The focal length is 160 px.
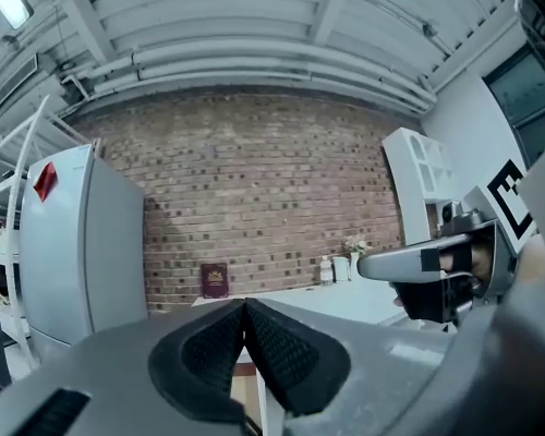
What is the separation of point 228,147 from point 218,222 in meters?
0.59

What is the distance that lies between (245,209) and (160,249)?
25.84 inches

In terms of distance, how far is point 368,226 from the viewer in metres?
1.33

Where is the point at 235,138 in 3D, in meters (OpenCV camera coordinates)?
(-0.275, -0.627, 1.195)

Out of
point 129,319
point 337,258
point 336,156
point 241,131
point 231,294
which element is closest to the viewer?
point 129,319

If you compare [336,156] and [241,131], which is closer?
[241,131]

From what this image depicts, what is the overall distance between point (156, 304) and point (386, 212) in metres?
2.01

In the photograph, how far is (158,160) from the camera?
1035 mm

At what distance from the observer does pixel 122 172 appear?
0.95 meters

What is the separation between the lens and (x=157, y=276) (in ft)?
3.02

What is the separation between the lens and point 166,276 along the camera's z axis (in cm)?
93.6

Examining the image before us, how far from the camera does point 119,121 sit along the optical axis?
99.3cm

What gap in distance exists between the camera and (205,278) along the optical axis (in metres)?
0.95

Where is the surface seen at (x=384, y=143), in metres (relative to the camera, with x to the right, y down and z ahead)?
(1.143, -0.732, 1.453)

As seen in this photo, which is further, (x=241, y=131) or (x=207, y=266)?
(x=241, y=131)

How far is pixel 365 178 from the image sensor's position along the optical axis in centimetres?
140.3

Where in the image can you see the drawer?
(249, 412)

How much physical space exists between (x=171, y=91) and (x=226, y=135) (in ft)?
2.67
